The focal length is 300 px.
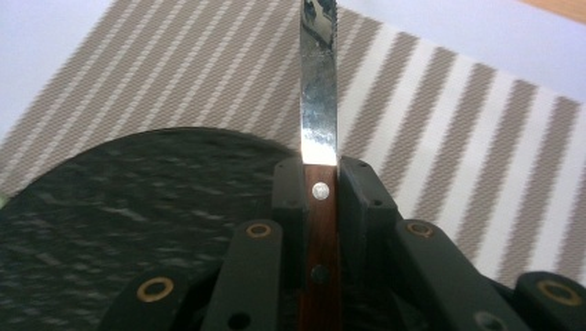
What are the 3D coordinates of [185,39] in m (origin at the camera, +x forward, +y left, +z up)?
(0.174, 0.062, 0.073)

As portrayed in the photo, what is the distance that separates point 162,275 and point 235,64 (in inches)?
5.26

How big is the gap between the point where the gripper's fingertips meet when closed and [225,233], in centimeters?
4.9

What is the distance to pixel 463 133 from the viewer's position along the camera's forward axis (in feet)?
0.511

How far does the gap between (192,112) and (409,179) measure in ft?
0.390

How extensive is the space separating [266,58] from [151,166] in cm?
8.5

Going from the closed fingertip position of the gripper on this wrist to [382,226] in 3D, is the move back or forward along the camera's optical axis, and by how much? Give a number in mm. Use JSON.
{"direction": "back", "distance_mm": 37}

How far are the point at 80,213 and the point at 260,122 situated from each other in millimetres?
93

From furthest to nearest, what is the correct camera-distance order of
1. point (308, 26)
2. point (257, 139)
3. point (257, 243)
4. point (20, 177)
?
point (20, 177) → point (257, 139) → point (308, 26) → point (257, 243)

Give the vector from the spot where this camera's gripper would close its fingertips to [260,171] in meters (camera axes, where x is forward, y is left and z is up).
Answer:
(0.020, 0.023, 0.004)

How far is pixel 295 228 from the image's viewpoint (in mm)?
75

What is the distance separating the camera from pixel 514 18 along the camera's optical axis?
17.3 centimetres

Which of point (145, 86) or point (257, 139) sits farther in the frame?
point (145, 86)

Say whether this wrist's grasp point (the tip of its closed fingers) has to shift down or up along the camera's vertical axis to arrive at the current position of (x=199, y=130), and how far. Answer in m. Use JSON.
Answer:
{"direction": "up", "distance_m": 0.022}

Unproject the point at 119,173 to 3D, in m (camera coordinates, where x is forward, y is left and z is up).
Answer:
(0.134, 0.078, -0.004)

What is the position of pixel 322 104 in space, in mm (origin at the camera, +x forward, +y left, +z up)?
(97, -10, 20)

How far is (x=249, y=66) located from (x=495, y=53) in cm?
13.8

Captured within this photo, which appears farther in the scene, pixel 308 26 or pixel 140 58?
pixel 140 58

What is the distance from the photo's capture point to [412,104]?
160mm

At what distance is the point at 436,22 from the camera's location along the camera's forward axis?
0.567 feet

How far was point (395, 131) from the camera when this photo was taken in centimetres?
15.7

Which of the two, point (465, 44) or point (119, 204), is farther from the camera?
point (465, 44)

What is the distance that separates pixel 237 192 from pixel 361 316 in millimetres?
70

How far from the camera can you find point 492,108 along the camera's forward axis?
15.9 cm

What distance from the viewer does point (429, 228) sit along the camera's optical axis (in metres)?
0.072

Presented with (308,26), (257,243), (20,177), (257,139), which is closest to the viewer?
(257,243)

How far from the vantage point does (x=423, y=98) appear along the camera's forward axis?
16.1 cm
